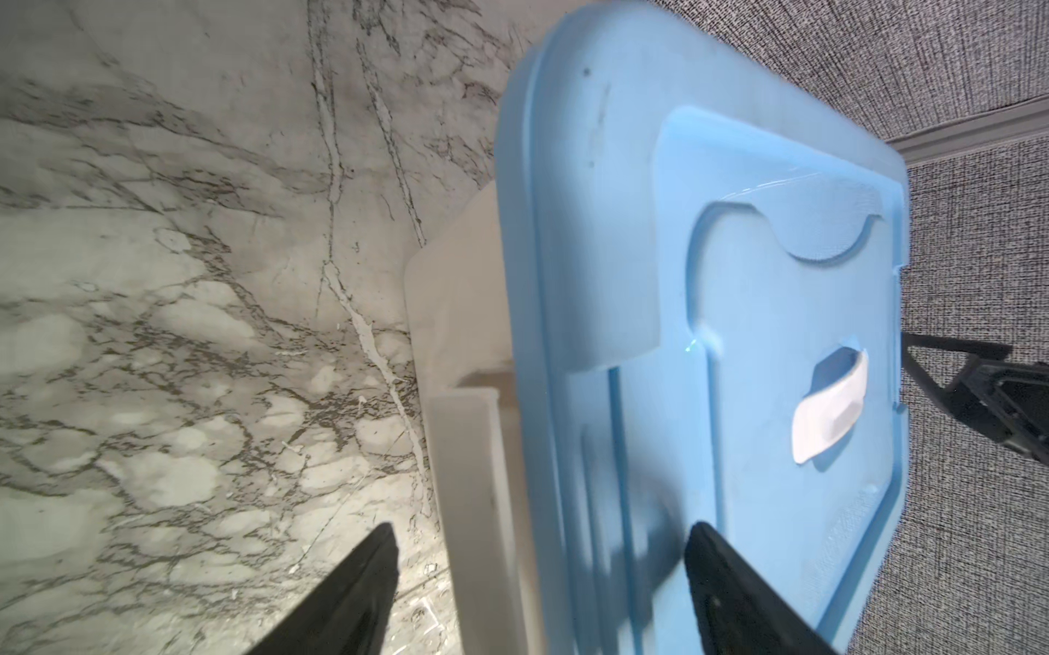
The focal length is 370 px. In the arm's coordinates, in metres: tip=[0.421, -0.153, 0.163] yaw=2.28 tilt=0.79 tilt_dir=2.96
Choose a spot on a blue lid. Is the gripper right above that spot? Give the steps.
Blue lid: at (709, 340)
Where the gripper would land: (535, 547)
Gap right in the picture ~ 0.037 m
Gap up in the picture ~ 0.050 m
Picture right, in the arm's axes = (cos(yaw), sin(yaw)) = (cos(2.28), sin(2.28)) = (-0.651, 0.759)
Picture up, in the arm's axes = (-sin(yaw), cos(yaw)) = (-0.759, -0.651)
Move = gap right * picture right + gap up * picture up = 0.037 * (-0.651, 0.759) + 0.050 * (-0.759, -0.651) = (-0.062, -0.004) m
New position = tip + move = (0.421, -0.153) + (-0.062, -0.004) = (0.359, -0.157) m
Distance to move = sqrt((-0.062)**2 + (-0.004)**2) = 0.062 m
Lined up (within 0.02 m)? 0.062 >= 0.02, so no
